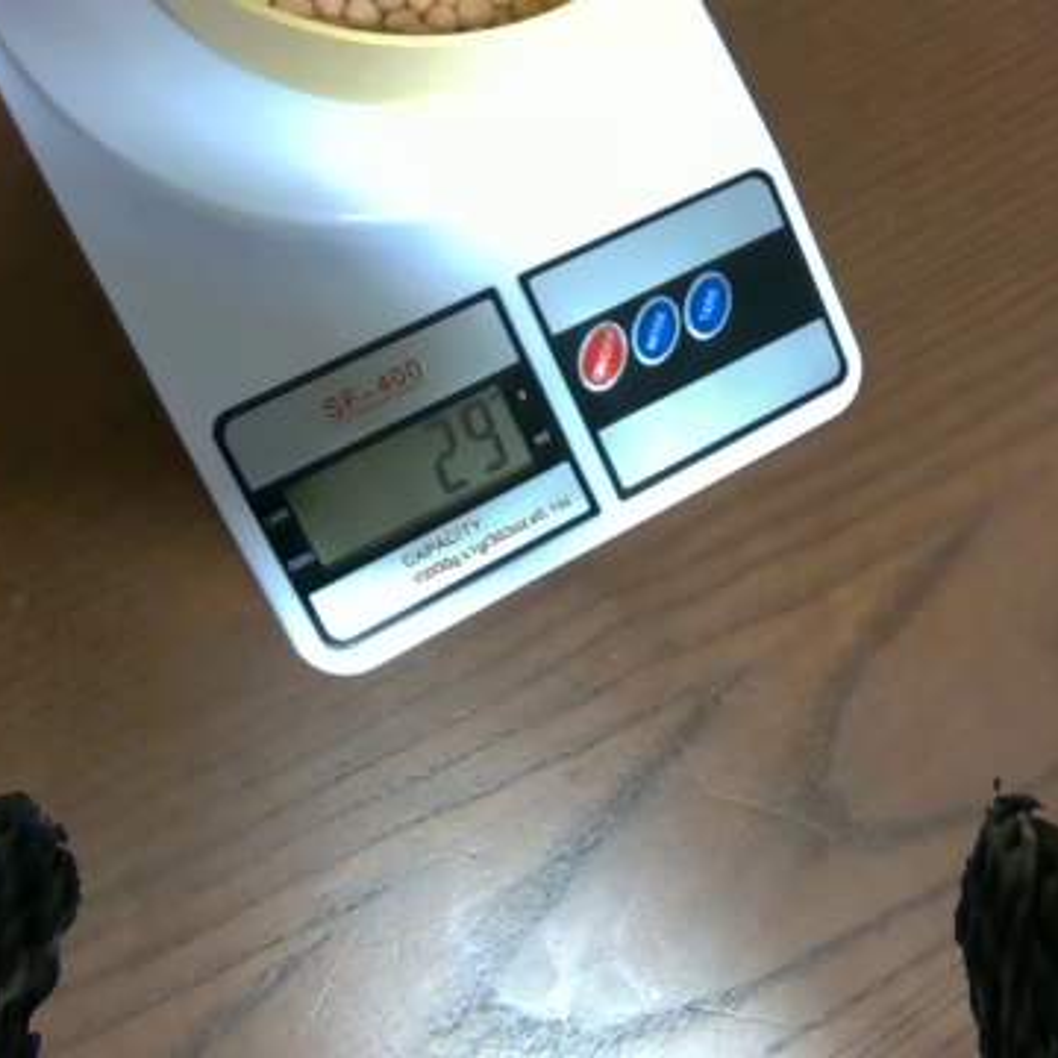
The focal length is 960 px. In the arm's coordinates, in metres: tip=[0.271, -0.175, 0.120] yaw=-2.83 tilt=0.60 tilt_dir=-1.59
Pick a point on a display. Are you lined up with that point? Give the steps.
Display: pixel (421, 468)
Spot straight below the gripper: (404, 734)
Error right in the picture ~ 0.001 m
Error up in the picture ~ 0.059 m
Picture right, in the arm's axes = (cos(yaw), sin(yaw)) = (cos(-2.83), sin(-2.83)) = (-0.952, -0.307)
Picture up, in the arm's axes = (-sin(yaw), cos(yaw)) = (0.307, -0.952)
Move = error right * picture right + error up * picture up = 0.001 * (-0.952, -0.307) + 0.059 * (0.307, -0.952) = (0.017, -0.056) m
Target = tip + move = (0.271, -0.175) + (0.017, -0.056) = (0.288, -0.231) m
Distance to move = sqrt(0.017**2 + (-0.056)**2) = 0.059 m
Lined up (within 0.02 m)? 0.059 >= 0.02, so no
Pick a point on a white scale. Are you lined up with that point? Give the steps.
White scale: pixel (171, 265)
Spot straight below the gripper: (404, 734)
Error right in the picture ~ -0.052 m
Error up in the picture ~ 0.097 m
Picture right, in the arm's axes = (cos(yaw), sin(yaw)) = (cos(-2.83), sin(-2.83)) = (-0.952, -0.307)
Picture up, in the arm's axes = (-sin(yaw), cos(yaw)) = (0.307, -0.952)
Move = error right * picture right + error up * picture up = -0.052 * (-0.952, -0.307) + 0.097 * (0.307, -0.952) = (0.079, -0.076) m
Target = tip + move = (0.271, -0.175) + (0.079, -0.076) = (0.350, -0.251) m
Distance to move = sqrt(0.079**2 + (-0.076)**2) = 0.110 m
Lined up (within 0.02 m)? 0.110 >= 0.02, so no
